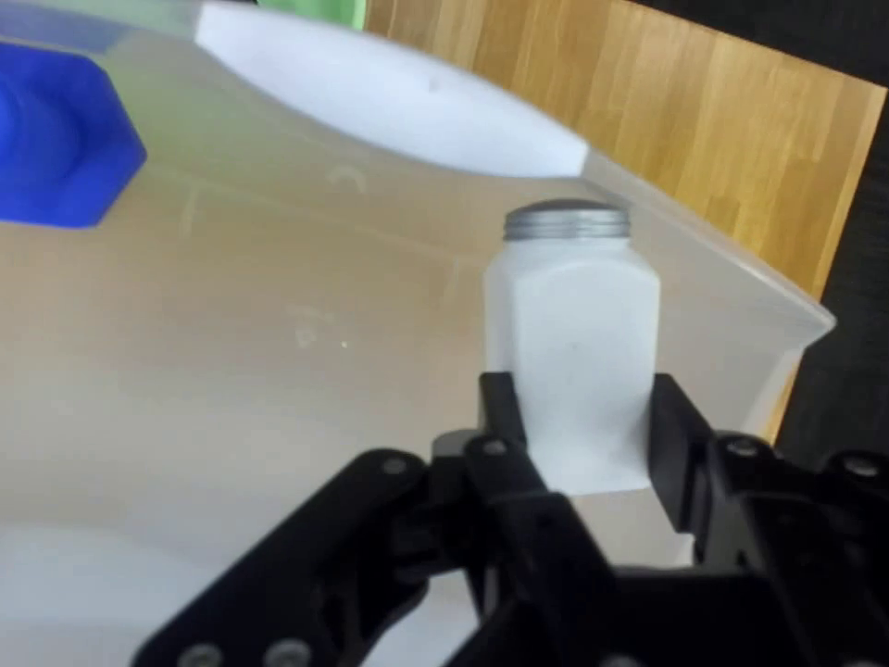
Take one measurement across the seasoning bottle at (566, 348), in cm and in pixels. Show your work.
Actual size ≈ 4.0 cm
Edges: (484, 348), (657, 348)
Size in the image = 657 - 484 = 173 px
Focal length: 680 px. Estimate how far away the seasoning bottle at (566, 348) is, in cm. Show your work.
Distance from the camera = focal length × actual size / size in the image = 680 × 4.0 / 173 = 15.7 cm
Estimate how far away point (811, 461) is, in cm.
162.3
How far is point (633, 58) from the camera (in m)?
0.452
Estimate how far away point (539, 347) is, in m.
0.154
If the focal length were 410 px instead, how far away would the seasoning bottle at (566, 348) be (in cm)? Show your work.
Distance from the camera = focal length × actual size / size in the image = 410 × 4.0 / 173 = 9.5 cm
